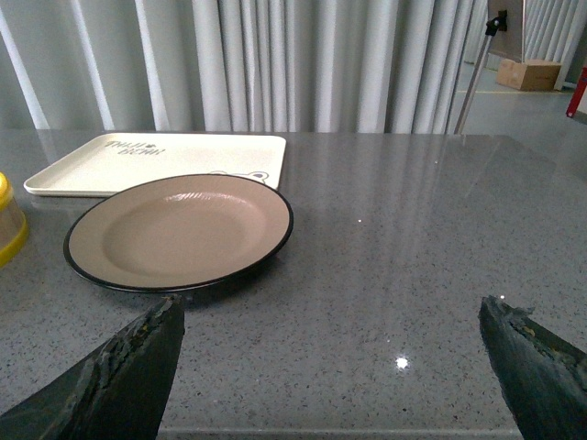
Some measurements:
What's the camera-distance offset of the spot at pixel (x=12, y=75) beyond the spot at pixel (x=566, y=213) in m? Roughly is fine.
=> Around 0.28 meters, I think.
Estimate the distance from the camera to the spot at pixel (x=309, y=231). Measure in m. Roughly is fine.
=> That's 0.45 meters.
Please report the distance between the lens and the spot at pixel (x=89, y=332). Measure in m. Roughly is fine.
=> It's 0.31 meters away.
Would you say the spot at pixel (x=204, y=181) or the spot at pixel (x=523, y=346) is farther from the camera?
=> I'd go with the spot at pixel (x=204, y=181).
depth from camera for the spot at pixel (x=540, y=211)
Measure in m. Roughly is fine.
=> Its depth is about 0.49 meters.
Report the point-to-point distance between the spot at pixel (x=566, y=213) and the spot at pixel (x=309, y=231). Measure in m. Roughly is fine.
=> Close to 0.35 meters.
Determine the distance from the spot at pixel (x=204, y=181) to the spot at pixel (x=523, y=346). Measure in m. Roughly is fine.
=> It comes to 0.42 meters.
